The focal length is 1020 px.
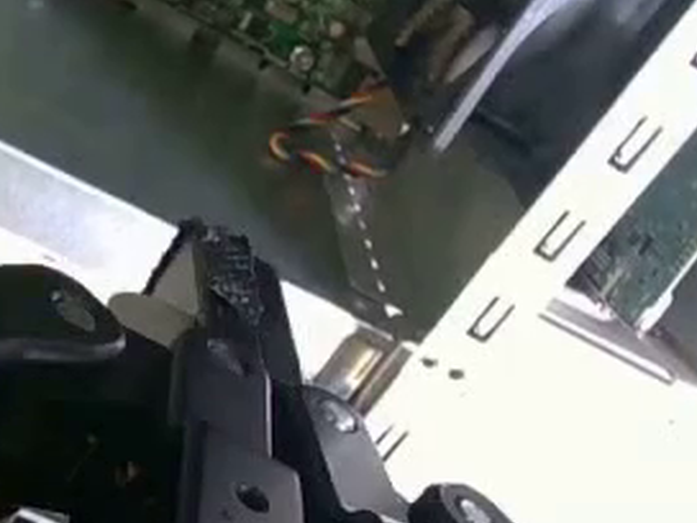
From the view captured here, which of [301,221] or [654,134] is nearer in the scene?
[654,134]

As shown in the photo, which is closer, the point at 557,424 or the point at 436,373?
the point at 436,373

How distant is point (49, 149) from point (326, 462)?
12.6 cm

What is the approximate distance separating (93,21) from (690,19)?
17.6 centimetres

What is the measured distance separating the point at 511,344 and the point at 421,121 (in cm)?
5.1

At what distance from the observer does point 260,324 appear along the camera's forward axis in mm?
140

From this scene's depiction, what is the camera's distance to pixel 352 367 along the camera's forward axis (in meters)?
0.236

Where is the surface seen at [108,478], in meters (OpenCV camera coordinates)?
(-0.026, 0.023, 0.106)

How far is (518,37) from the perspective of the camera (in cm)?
20.6

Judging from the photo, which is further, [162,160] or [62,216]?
[162,160]

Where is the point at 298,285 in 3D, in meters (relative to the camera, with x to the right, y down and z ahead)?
(-0.012, 0.006, 0.228)

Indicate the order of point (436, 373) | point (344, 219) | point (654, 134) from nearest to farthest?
point (654, 134), point (436, 373), point (344, 219)

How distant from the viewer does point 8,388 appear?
0.313ft

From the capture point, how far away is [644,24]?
20.5cm

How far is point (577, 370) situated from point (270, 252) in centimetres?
10.8

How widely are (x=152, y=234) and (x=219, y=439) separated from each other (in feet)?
0.408

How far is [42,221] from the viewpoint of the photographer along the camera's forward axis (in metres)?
0.211

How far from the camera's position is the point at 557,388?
0.979 feet

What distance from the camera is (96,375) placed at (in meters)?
0.106

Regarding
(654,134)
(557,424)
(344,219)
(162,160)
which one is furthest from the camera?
(557,424)

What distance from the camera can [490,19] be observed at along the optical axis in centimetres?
22.2

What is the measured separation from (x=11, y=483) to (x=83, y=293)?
0.078ft

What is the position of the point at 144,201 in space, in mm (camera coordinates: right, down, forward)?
(-45, -13, 219)
